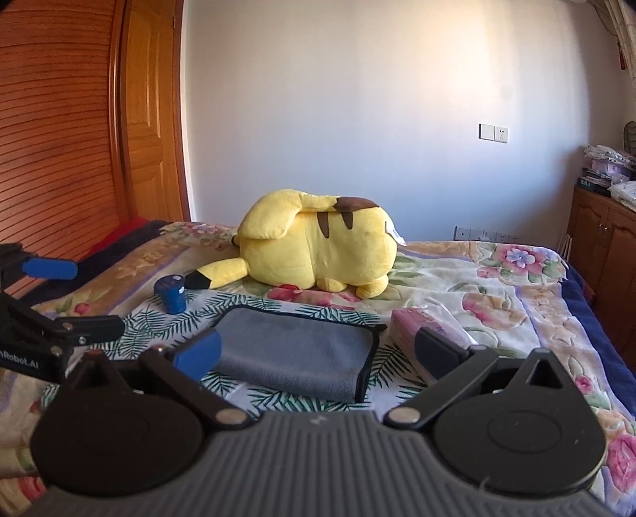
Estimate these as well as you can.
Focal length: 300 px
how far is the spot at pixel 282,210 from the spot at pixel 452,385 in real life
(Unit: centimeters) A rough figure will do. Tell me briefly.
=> Approximately 63 cm.
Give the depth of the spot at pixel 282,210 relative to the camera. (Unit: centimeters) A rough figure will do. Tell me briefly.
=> Looks like 66 cm.
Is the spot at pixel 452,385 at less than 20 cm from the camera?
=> yes
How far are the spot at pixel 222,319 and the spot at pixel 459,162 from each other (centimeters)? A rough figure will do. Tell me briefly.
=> Roughly 143 cm in a straight line.
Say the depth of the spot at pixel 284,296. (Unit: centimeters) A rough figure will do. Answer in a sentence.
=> I'd estimate 67 cm.
